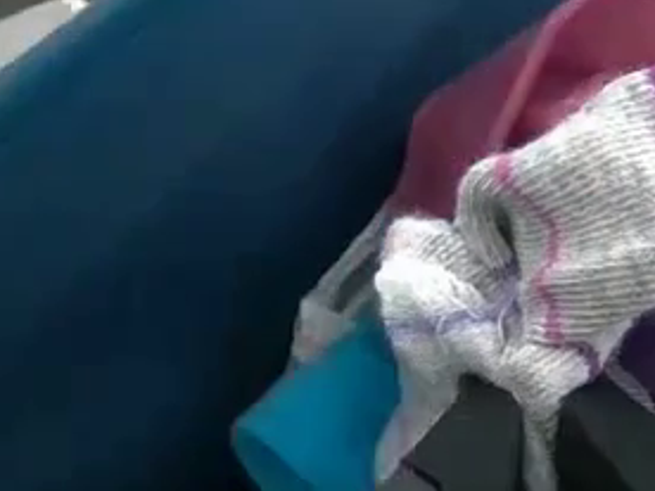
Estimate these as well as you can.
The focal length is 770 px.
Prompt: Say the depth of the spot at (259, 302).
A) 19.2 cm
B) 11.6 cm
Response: A)

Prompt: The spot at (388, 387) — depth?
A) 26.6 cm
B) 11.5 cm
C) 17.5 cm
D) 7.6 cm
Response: C)

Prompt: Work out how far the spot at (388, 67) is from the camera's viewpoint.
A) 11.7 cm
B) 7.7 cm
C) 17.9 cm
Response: C)

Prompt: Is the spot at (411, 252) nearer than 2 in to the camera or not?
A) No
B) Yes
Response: A)

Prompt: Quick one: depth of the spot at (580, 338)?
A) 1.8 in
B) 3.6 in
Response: B)

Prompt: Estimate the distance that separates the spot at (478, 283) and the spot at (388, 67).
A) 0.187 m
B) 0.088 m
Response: B)

